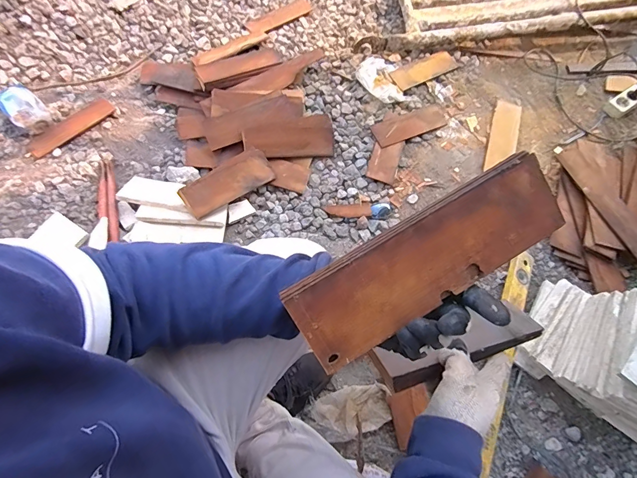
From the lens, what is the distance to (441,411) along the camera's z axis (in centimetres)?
41.1

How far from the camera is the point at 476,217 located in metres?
0.33

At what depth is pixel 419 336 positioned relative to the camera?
31.1 cm

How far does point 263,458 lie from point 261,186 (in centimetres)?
62.9

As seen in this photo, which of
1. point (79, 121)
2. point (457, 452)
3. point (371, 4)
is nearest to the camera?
point (457, 452)

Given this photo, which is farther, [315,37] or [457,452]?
[315,37]

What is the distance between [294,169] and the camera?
1011 mm

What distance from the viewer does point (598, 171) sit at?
3.351 feet

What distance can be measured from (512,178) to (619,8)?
4.789ft

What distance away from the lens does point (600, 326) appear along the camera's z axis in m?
0.70

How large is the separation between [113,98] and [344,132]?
69.0 centimetres

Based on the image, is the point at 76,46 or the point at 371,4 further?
the point at 371,4

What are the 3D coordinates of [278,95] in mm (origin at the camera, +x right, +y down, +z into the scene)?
(-109, -390, 1010)

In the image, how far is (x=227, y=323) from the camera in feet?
1.13

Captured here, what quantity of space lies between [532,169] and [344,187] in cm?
69.0

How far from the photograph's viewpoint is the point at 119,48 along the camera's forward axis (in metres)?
1.17

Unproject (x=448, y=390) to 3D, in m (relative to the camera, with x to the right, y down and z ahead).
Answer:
(0.148, 0.171, 0.422)

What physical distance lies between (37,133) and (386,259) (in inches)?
44.13

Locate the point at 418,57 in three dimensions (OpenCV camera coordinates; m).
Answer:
(0.335, -0.608, 1.249)

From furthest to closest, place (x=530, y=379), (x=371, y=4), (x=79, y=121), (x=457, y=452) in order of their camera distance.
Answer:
(x=371, y=4) > (x=79, y=121) > (x=530, y=379) > (x=457, y=452)

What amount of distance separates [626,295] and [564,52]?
40.65 inches

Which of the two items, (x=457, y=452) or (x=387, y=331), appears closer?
(x=387, y=331)

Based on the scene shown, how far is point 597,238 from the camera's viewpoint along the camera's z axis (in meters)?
0.90
